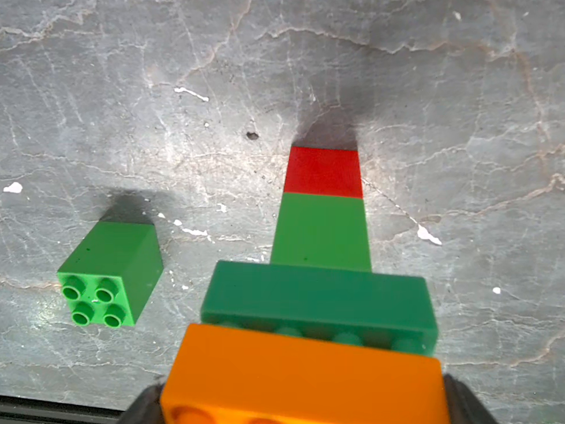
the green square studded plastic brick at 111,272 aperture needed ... 0.048 meters
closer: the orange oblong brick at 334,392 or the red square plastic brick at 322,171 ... the orange oblong brick
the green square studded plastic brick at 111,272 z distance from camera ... 0.182 meters
